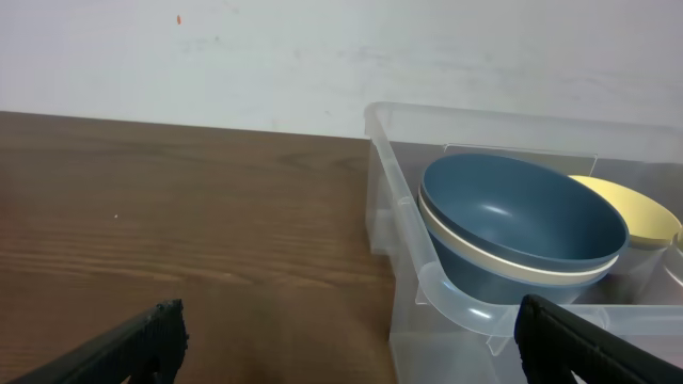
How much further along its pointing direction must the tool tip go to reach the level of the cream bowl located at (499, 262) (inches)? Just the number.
5.0
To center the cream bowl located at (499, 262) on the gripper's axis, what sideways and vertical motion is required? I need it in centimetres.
right: 11.1; down: 8.0
